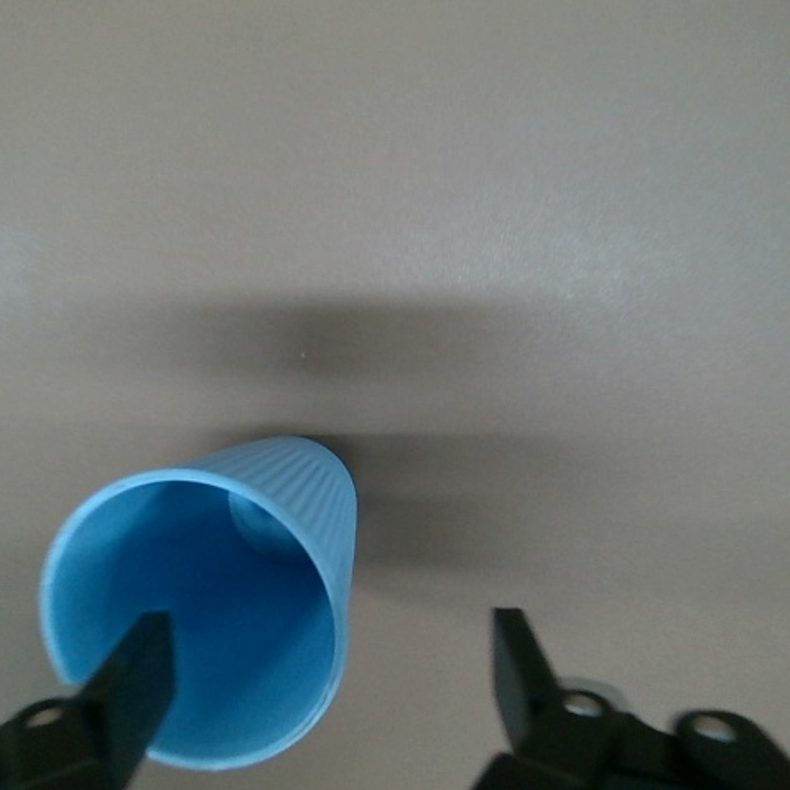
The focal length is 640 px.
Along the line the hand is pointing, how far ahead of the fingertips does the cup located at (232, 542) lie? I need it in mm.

104 millimeters

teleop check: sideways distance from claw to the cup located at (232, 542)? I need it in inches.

left: 1.9 inches

